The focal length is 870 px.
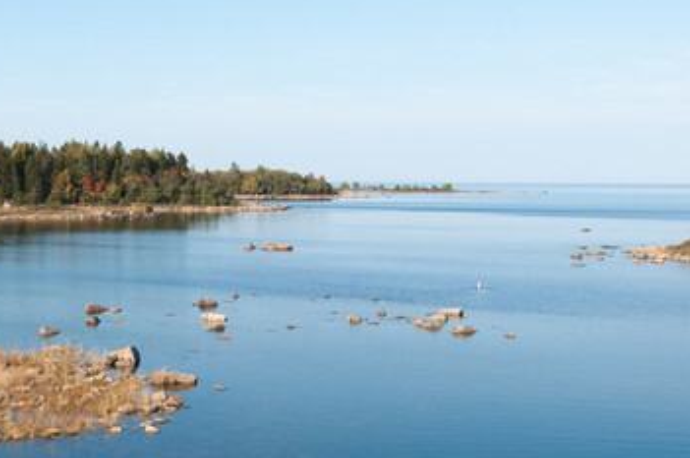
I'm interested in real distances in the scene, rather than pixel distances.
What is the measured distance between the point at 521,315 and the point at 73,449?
50289 mm

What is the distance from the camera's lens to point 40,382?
138ft

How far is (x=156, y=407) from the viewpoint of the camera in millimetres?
40024

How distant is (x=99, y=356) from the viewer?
49.8 metres

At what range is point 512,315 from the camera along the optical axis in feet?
251

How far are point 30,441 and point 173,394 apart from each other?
10155mm

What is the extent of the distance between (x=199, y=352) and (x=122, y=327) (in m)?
11.0

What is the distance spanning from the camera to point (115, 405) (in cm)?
3929

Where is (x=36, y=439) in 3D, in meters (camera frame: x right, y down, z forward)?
(-12.37, 8.47, 34.07)

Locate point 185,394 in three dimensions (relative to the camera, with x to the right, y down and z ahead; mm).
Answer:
(-8049, 8344, 43505)

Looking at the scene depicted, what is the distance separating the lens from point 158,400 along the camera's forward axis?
134ft

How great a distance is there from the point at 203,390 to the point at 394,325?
2677 cm

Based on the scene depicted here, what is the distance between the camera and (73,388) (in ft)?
136

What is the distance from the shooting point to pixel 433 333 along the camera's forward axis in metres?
66.3

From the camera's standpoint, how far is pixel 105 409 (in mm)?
38352

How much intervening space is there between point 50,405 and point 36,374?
5975 mm

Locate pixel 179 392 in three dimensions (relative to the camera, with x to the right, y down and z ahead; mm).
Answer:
(-8422, 8323, 43872)

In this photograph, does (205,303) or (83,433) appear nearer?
(83,433)

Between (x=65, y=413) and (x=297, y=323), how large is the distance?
107ft
